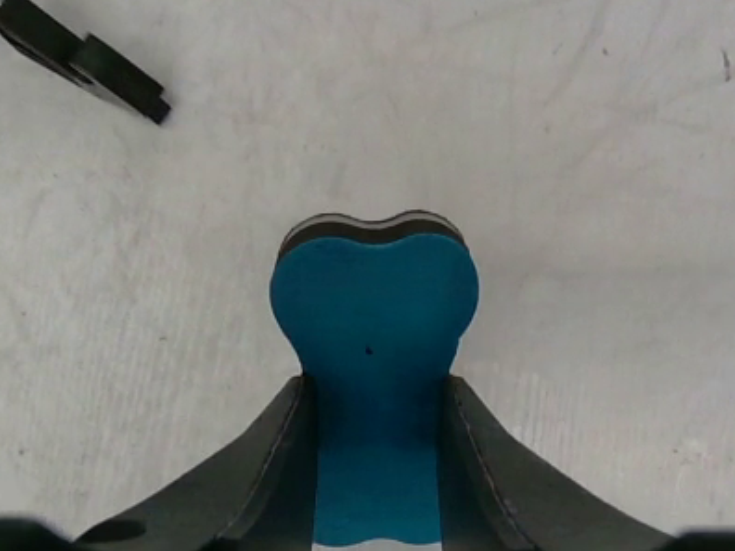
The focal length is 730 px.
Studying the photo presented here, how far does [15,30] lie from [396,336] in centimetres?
20.7

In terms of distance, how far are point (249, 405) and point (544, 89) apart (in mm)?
167

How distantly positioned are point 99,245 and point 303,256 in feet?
0.60

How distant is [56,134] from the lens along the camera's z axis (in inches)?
11.70

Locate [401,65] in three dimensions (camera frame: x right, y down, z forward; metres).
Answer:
(0.014, -0.083, 0.293)

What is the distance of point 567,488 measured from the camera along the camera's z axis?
88mm

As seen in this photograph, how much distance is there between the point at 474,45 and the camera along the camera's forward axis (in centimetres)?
29.2

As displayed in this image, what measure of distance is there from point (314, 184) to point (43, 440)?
0.470 feet

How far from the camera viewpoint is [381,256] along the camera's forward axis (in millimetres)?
131

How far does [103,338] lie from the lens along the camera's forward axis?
281 mm

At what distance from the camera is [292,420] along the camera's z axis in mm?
114

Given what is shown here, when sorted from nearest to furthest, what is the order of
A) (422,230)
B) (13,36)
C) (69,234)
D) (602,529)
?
(602,529)
(422,230)
(13,36)
(69,234)

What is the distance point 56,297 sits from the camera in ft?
0.94

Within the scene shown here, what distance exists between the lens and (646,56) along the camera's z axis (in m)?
0.29

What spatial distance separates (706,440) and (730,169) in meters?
0.10

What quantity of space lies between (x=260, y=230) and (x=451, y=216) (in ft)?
0.24

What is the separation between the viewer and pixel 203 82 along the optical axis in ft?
0.97

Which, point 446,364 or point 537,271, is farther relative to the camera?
point 537,271

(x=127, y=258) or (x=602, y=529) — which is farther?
(x=127, y=258)

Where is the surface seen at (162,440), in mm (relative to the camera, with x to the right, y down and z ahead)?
(-78, 63, 272)

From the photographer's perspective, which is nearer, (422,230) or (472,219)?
(422,230)

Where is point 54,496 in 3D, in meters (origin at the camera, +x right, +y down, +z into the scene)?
(-0.119, 0.084, 0.273)

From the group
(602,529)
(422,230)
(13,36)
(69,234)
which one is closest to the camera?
(602,529)
